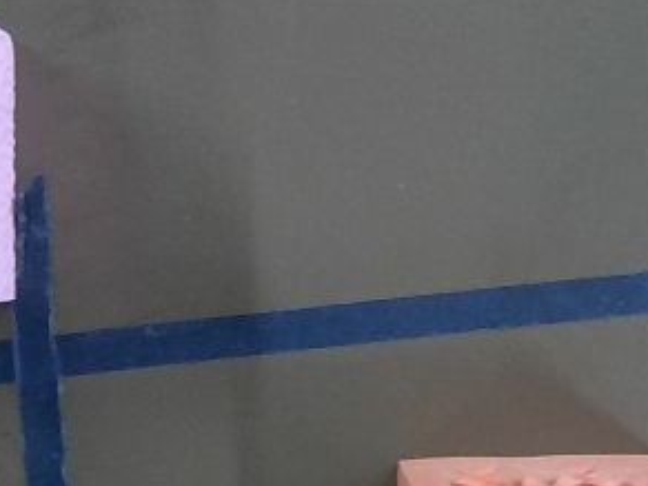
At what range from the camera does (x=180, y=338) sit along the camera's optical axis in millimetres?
237

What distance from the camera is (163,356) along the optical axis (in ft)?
0.776

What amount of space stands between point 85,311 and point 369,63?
8.7 cm

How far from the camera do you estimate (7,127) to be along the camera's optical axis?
22.8 centimetres

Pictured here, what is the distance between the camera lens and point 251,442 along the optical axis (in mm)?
237

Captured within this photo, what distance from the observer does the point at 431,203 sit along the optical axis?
0.786 ft

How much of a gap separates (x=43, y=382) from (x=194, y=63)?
0.081 m

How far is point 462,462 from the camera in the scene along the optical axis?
23.5 centimetres

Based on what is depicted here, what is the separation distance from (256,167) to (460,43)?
0.056 m

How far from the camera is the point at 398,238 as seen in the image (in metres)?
0.239

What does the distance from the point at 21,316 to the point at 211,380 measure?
0.150ft

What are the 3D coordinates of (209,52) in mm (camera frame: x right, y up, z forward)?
(-27, 44, 237)

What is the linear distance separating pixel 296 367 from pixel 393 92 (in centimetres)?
6.8

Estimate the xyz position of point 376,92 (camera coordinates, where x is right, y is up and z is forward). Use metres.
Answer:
(0.012, 0.035, 0.239)

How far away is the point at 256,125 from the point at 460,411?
0.081m

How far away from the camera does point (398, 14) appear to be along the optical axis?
23.9 centimetres

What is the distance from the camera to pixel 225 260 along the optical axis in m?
0.237

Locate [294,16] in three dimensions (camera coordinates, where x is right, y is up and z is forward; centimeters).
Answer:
(-0.7, 5.3, 23.8)
